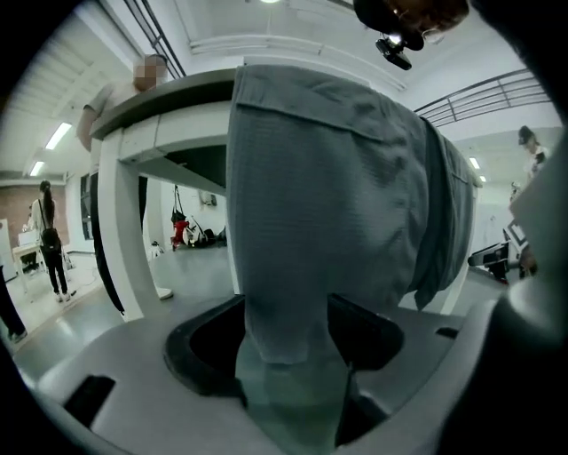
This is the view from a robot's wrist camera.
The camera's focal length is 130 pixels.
The camera sees the point at [195, 293] at a depth of 83 cm.
Checking the point at [224, 291] against the point at [188, 315], the one with less depth is the point at [188, 315].
The distance from the camera to the point at [209, 195] is 183 cm.
The distance from the camera to the point at [188, 219] is 182 cm.
Seen from the camera, the point at [186, 235] lies at a depth of 181 cm.
